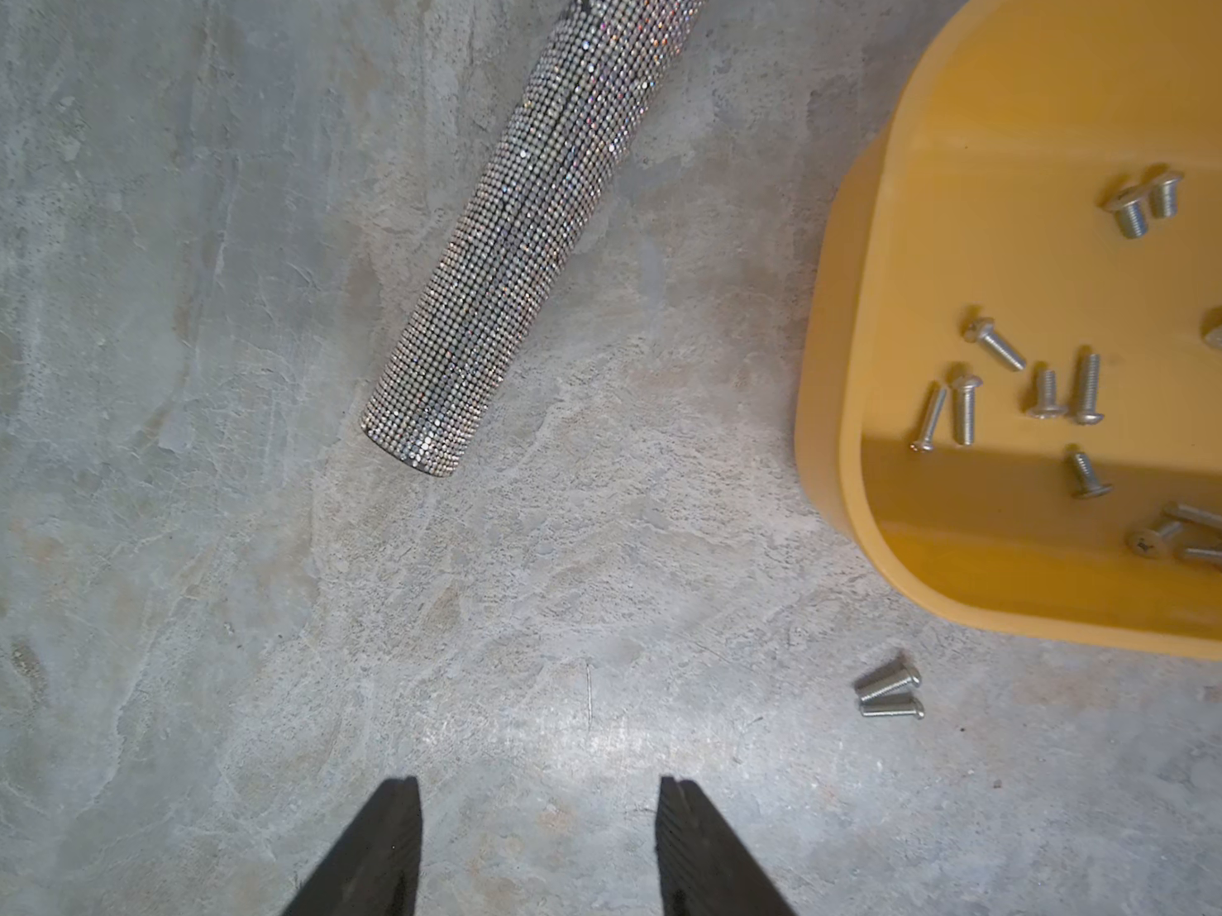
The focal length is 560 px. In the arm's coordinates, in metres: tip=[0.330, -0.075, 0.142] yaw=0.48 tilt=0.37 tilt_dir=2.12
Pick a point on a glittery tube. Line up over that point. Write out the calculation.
Glittery tube: at (621, 34)
Going straight down, the gripper lands at: (555, 578)
Error right in the image ≈ 0.022 m
Error up in the image ≈ 0.167 m
Image right, in the arm's axes = (cos(yaw), sin(yaw)) = (cos(0.48), sin(0.48)) = (0.887, 0.462)
Image up, in the arm's axes = (-sin(yaw), cos(yaw)) = (-0.462, 0.887)
Move = error right × image right + error up × image up = 0.022 × (0.887, 0.462) + 0.167 × (-0.462, 0.887) = (-0.058, 0.158) m
New position = tip + move = (0.330, -0.075) + (-0.058, 0.158) = (0.272, 0.083) m
Distance to move = √((-0.058)² + 0.158²) = 0.168 m
Lined up to begin with (within 0.02 m)? 0.168 ≥ 0.02, so no
